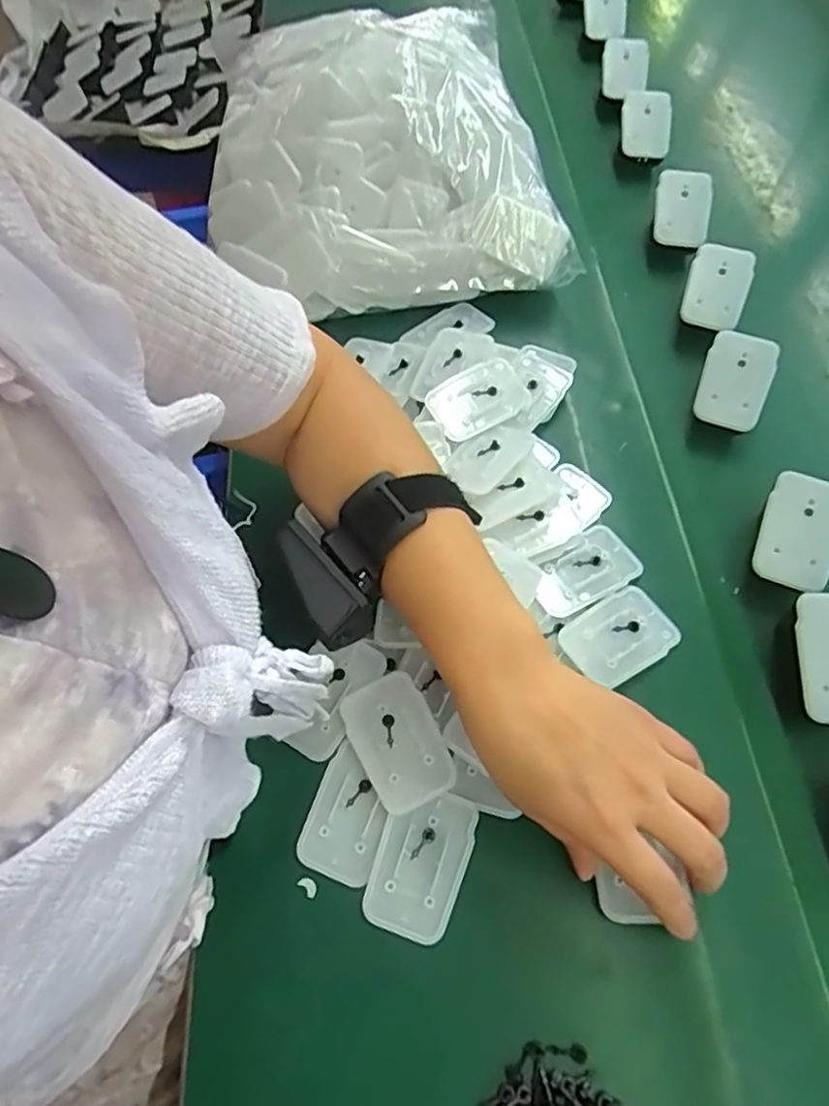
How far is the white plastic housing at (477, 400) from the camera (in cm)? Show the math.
Edges: (433, 420), (519, 377)
Physical span: about 6.9 cm
Span in the image = sqrt((519 - 433)^2 + (420 - 377)^2) = 96 px
Focal length: about 650 px
Depth = focal length * physical span / span in the image = 650 * 6.9 / 96 = 46.7 cm
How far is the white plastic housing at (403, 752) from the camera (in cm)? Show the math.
Edges: (367, 684), (427, 803)
Physical span: about 7.3 cm
Span in the image = sqrt((427 - 367)^2 + (803 - 684)^2) = 133 px
Depth = focal length * physical span / span in the image = 650 * 7.3 / 133 = 35.7 cm
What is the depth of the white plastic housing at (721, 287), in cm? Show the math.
Edges: (727, 246), (708, 330)
Physical span: about 6.5 cm
Span in the image = sqrt((727 - 708)^2 + (330 - 246)^2) = 86 px
Depth = focal length * physical span / span in the image = 650 * 6.5 / 86 = 49.1 cm
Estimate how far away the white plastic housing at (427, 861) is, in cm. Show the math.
Edges: (449, 793), (401, 938)
Physical span: about 7.8 cm
Span in the image = sqrt((449 - 401)^2 + (938 - 793)^2) = 153 px
Depth = focal length * physical span / span in the image = 650 * 7.8 / 153 = 33.1 cm
